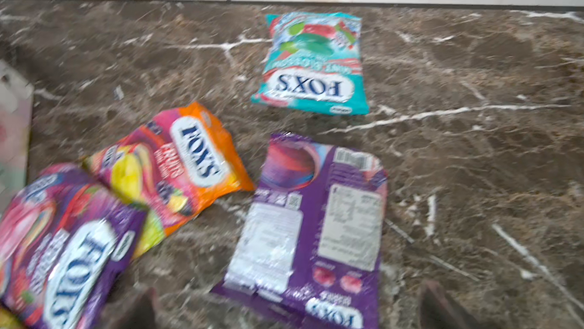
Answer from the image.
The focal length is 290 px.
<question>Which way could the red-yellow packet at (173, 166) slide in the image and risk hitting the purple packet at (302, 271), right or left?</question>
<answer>Right.</answer>
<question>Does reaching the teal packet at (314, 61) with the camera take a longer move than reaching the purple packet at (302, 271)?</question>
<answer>Yes.</answer>
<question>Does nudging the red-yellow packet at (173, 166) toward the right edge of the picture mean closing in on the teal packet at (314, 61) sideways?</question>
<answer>Yes.</answer>
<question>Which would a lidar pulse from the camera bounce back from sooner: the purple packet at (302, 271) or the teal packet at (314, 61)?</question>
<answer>The purple packet.</answer>
